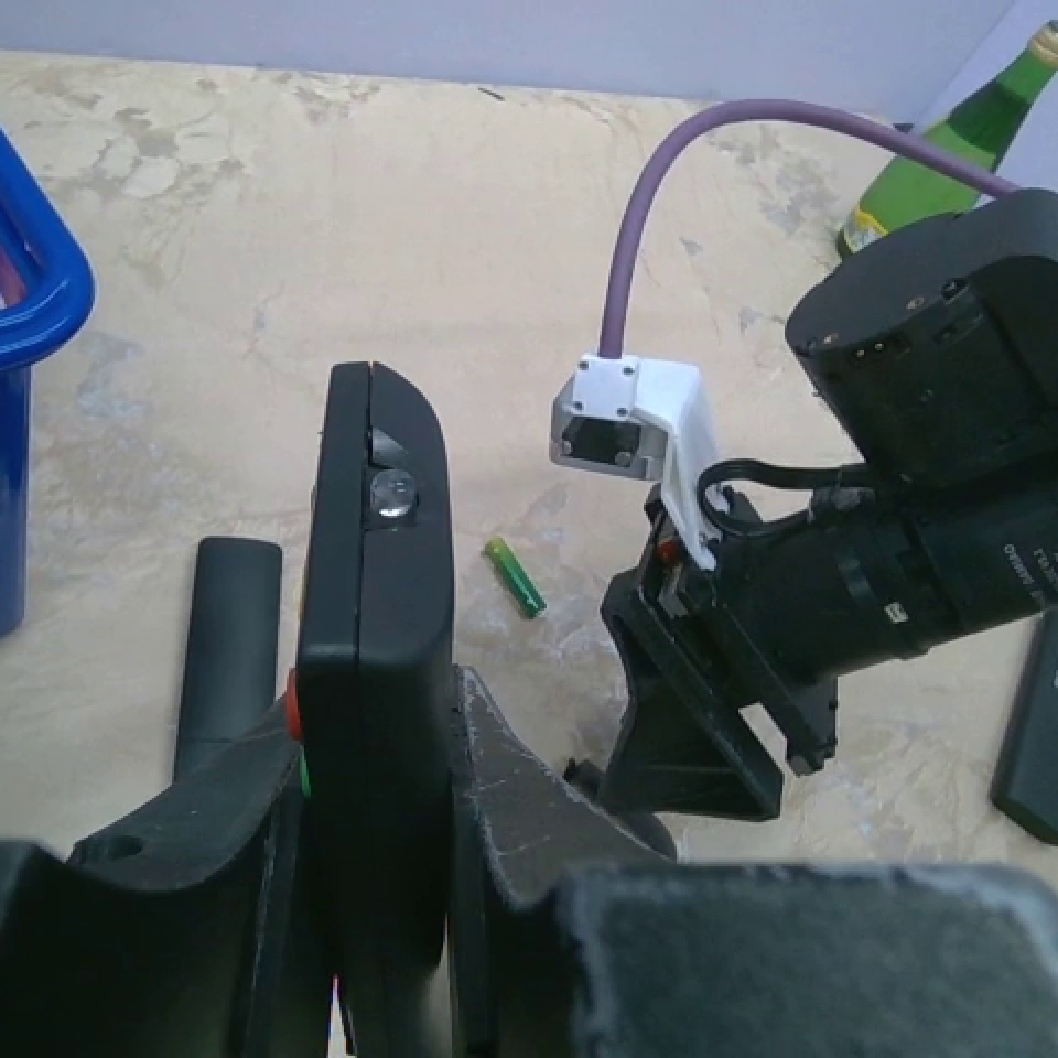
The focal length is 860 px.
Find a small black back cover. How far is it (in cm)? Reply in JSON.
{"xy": [1041, 754], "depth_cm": 45.8}
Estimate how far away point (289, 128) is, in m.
0.564
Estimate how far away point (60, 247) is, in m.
0.193
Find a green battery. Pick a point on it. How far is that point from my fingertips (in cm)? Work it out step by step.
Where the fingertips would meet: at (398, 678), depth ≈ 14.8 cm
Green battery: at (508, 567), depth ≈ 42.6 cm
Forward = object depth - fingertip depth = 42.6 - 14.8 = 27.8 cm
Right of the fingertips ≈ 3.9 cm
Down from the fingertips ≈ -0.9 cm
Total distance = sqrt(forward^2 + right^2 + down^2) = sqrt(27.8^2 + 3.9^2 + (-0.9)^2) = 28.1 cm
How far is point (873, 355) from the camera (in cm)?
21.8
